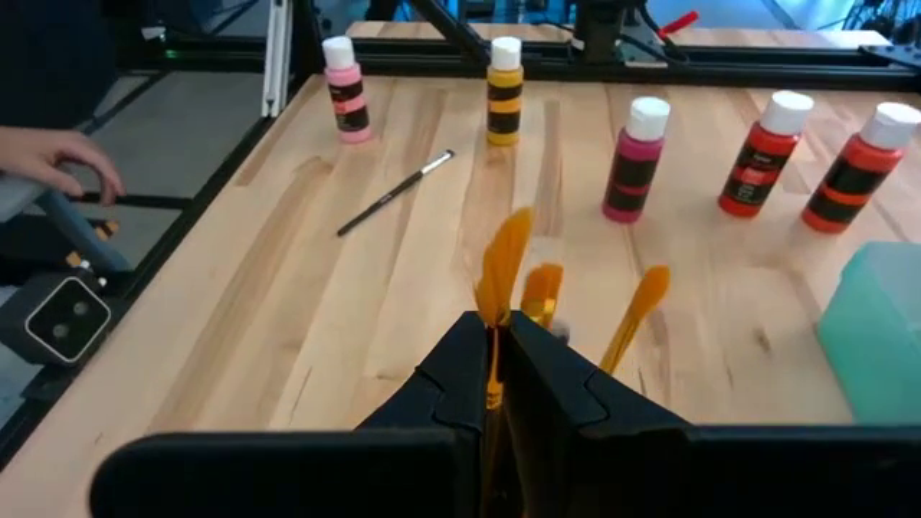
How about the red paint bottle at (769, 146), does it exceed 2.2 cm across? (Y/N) Y
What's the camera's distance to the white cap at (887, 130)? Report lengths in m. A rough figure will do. 0.32 m
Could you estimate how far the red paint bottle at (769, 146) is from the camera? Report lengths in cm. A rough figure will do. 35 cm
